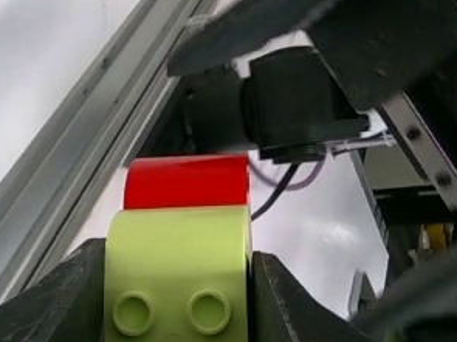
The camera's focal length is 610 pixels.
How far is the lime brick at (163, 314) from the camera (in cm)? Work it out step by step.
Actual size ≈ 3.1 cm
Edges: (106, 314), (247, 314)
Apparent size = 247 − 106 = 141 px
Depth = focal length × actual size ÷ apparent size = 610 × 3.1 ÷ 141 = 13.4 cm
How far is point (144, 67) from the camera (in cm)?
52.6
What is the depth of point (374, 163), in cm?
370.8
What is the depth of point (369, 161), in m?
3.73
